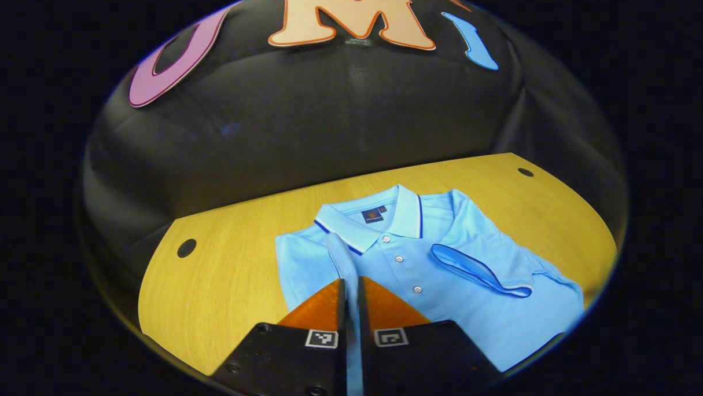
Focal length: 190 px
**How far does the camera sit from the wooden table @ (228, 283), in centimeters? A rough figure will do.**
17 cm

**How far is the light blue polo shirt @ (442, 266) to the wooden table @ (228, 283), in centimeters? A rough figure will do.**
26 cm

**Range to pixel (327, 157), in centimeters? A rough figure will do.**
34 cm

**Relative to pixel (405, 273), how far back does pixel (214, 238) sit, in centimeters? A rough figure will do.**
8 cm

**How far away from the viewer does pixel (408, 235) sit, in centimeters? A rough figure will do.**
23 cm

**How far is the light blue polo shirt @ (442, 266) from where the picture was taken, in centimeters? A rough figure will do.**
17 cm

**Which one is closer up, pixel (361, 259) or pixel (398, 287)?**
pixel (398, 287)

